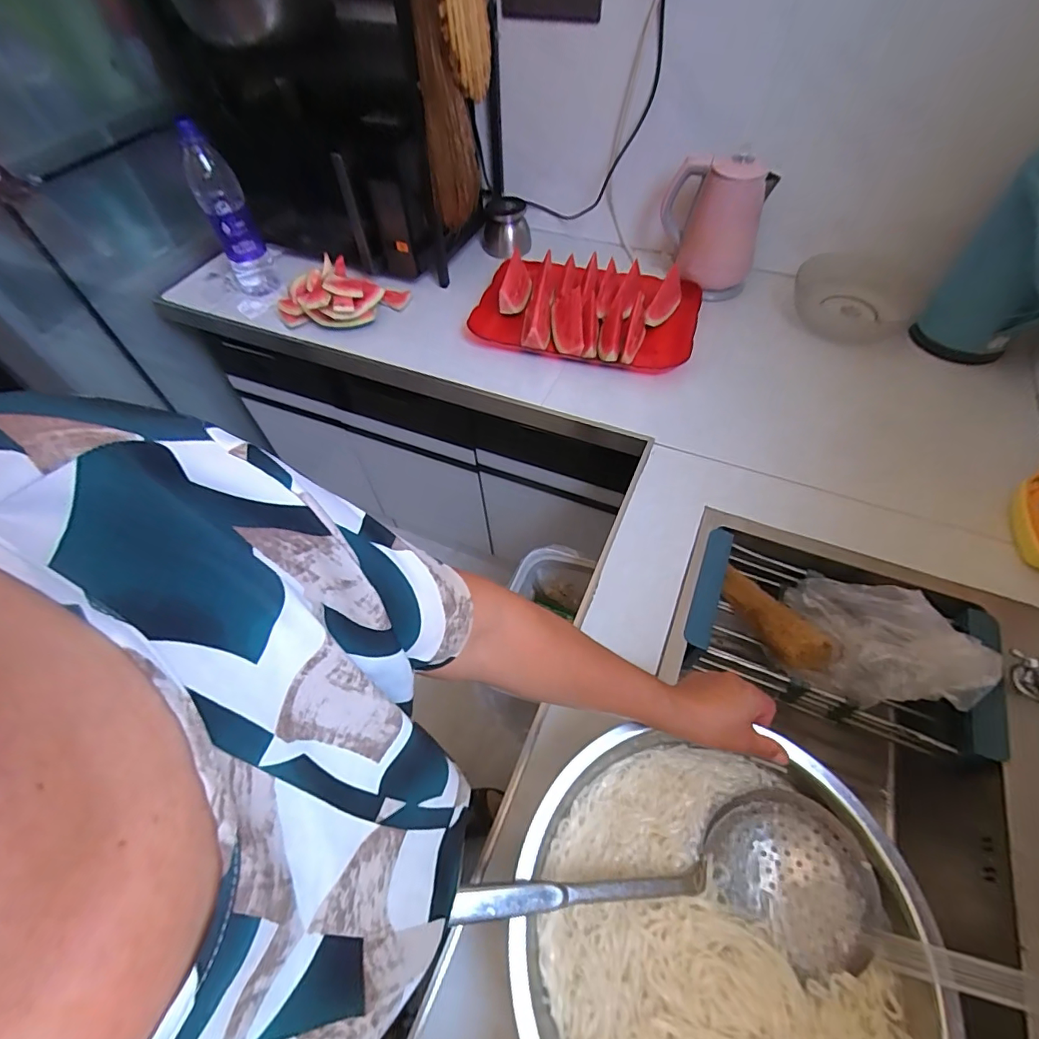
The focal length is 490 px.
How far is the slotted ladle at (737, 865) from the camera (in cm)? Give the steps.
Endpoints: (456, 895), (874, 955)
True span ≈ 37.0 cm
Span in pixels = sqrt((874 - 456)^2 + (955 - 895)^2) = 422 px
Distance from the camera = focal length * true span / span in pixels = 490 * 37.0 / 422 = 43.0 cm
